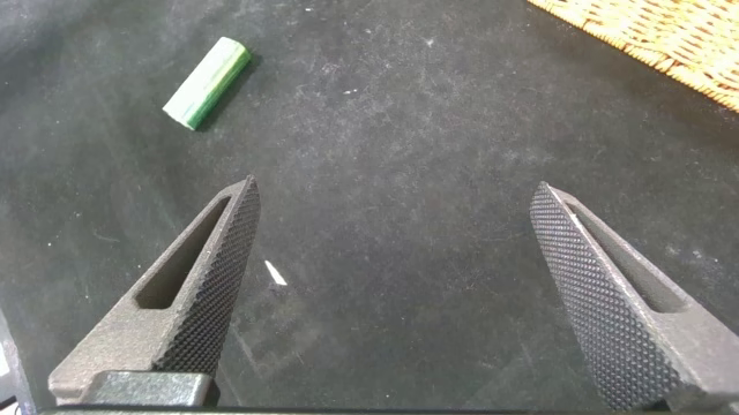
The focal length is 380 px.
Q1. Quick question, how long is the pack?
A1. close to 0.084 m

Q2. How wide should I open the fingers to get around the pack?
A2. About 0.032 m.

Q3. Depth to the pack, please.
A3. Close to 0.304 m.

